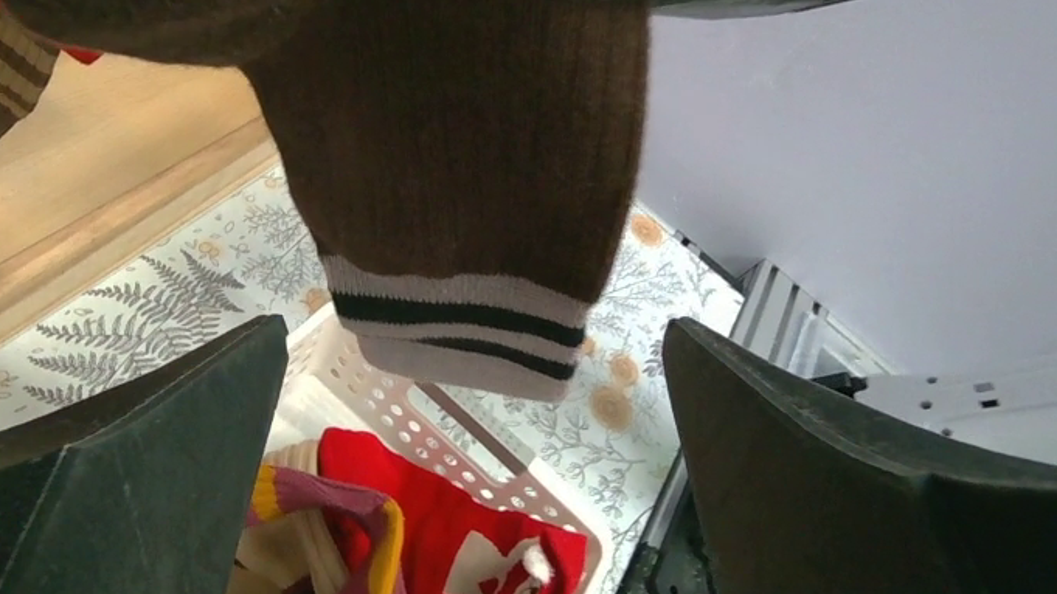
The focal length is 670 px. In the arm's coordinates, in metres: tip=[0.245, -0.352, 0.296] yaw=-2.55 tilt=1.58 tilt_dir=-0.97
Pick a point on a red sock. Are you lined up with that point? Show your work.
Red sock: pixel (471, 542)
Where the gripper would land, going straight down: (476, 329)
Offset right in the image ≈ 0.102 m
Offset up in the image ≈ 0.032 m, after correcting for the viewing angle (in raw pixels, the point is below the landing spot)
Image right, in the arm's axes = (cos(yaw), sin(yaw)) = (cos(-2.55), sin(-2.55)) = (-0.830, -0.558)
Image up, in the arm's axes = (-sin(yaw), cos(yaw)) = (0.558, -0.830)
Move = offset right × image right + offset up × image up = 0.102 × (-0.830, -0.558) + 0.032 × (0.558, -0.830) = (-0.067, -0.083) m
New position = tip + move = (0.245, -0.352) + (-0.067, -0.083) = (0.178, -0.435) m
Length of the move = √((-0.067)² + (-0.083)²) = 0.107 m
Lined up (within 0.02 m)? 0.107 ≥ 0.02, so no
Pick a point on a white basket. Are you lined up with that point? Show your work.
White basket: pixel (339, 394)
Where the gripper would land, going straight down: (476, 329)
Offset right in the image ≈ 0.025 m, after correcting for the viewing angle (in raw pixels, the point is left of the landing spot)
Offset up in the image ≈ 0.123 m, after correcting for the viewing angle (in raw pixels, the point is below the landing spot)
Image right, in the arm's axes = (cos(yaw), sin(yaw)) = (cos(-2.55), sin(-2.55)) = (-0.830, -0.558)
Image up, in the arm's axes = (-sin(yaw), cos(yaw)) = (0.558, -0.830)
Move = offset right × image right + offset up × image up = 0.025 × (-0.830, -0.558) + 0.123 × (0.558, -0.830) = (0.048, -0.116) m
New position = tip + move = (0.245, -0.352) + (0.048, -0.116) = (0.293, -0.468) m
Length of the move = √(0.048² + (-0.116)²) = 0.126 m
Lined up (within 0.02 m)? 0.126 ≥ 0.02, so no
